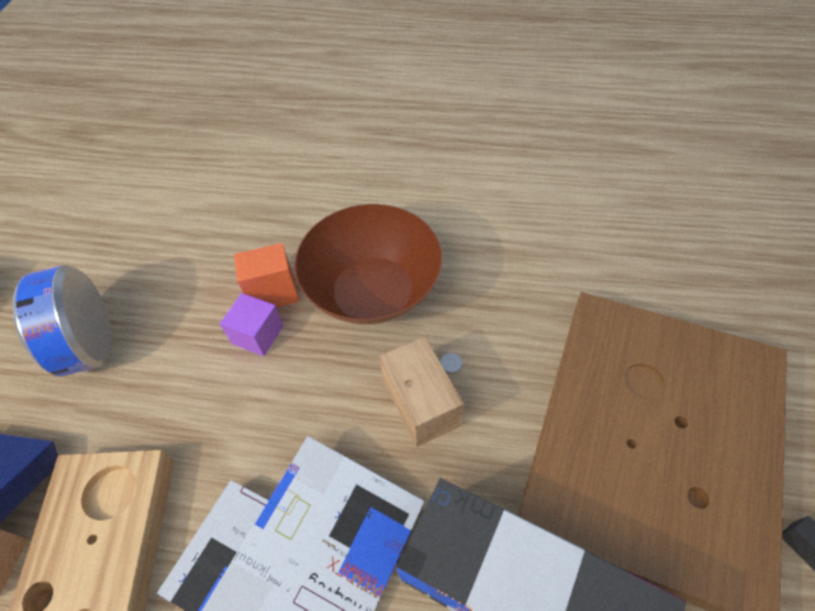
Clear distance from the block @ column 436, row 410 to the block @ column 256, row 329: 4 inches
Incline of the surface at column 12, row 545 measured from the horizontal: 90°
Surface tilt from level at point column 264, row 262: 0°
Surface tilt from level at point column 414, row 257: 55°
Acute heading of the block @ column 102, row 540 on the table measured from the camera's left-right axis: 88°
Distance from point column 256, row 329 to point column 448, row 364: 6 inches
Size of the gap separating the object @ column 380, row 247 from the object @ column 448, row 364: 2 inches
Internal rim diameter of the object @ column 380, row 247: 5 inches
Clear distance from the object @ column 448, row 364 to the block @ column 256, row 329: 6 inches
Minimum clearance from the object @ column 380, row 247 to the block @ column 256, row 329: 1 inch
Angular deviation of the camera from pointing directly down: 34°
